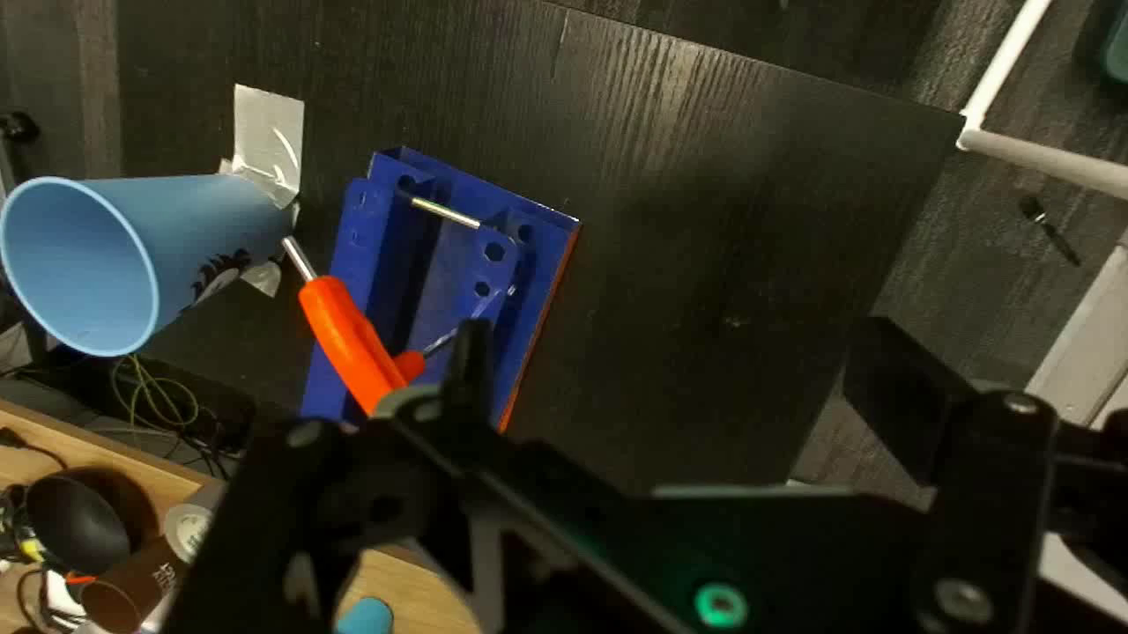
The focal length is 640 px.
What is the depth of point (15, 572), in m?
1.081
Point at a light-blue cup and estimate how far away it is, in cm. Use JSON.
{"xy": [107, 274], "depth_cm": 36.8}
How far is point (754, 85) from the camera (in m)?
0.346
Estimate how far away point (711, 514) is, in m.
0.091
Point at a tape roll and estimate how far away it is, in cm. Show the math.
Location: (189, 516)
Edges: (174, 551), (202, 487)
Size in the image = sqrt((202 - 174)**2 + (551 - 487)**2) = 70 px
Physical size ~ 9.9 cm
Depth = focal length * physical size / size in the image = 640 * 9.9 / 70 = 90.5 cm
